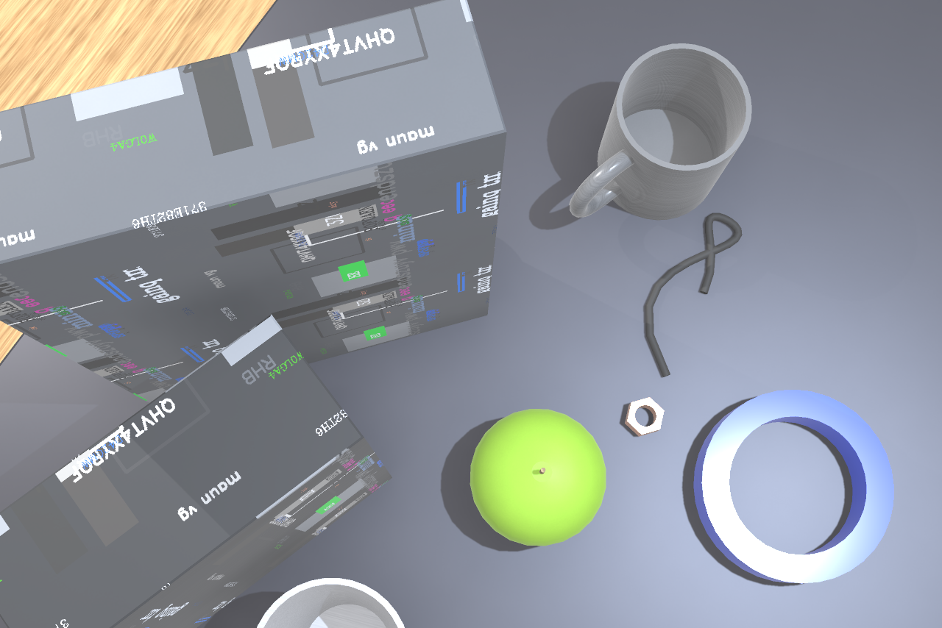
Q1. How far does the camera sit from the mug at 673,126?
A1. 722 mm

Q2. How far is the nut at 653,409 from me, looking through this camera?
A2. 680 mm

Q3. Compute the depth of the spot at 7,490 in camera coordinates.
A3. 676 mm

